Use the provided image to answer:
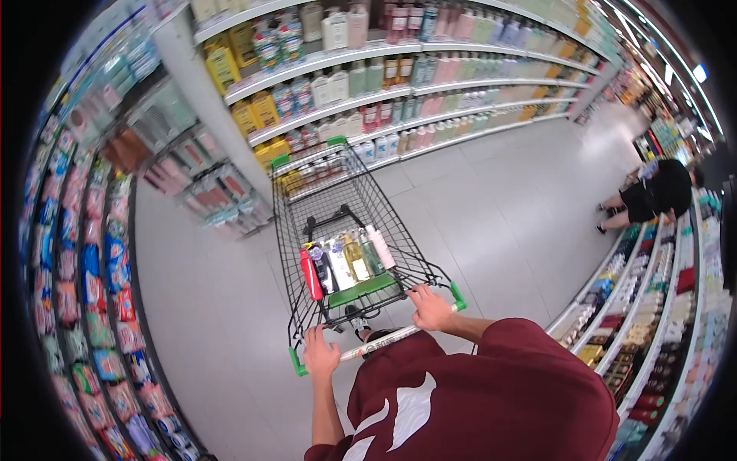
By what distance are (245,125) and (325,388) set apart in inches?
41.69

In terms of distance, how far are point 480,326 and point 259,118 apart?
44.60 inches

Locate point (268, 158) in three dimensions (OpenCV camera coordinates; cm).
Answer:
(-60.3, -41.7, 112.4)

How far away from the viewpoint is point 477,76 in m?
1.18

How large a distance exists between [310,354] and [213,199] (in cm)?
96.9

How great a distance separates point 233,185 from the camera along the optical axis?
98.6 cm

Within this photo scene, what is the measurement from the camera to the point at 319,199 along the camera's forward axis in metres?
1.20

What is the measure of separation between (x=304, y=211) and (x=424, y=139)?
1.04 meters

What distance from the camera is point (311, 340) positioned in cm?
57.0

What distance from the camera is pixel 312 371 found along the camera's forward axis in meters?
0.53

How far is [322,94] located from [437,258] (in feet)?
4.66

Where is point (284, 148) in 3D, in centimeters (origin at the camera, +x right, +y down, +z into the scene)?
(-52.6, -47.9, 115.5)

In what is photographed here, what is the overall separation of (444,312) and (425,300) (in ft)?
0.21

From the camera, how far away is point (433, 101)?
134.3 centimetres

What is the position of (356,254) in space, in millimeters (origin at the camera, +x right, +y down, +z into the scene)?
(-102, 81, 1010)

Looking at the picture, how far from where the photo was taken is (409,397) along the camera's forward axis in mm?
281

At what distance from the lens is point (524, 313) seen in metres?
1.72

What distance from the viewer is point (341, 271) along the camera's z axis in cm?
97.6
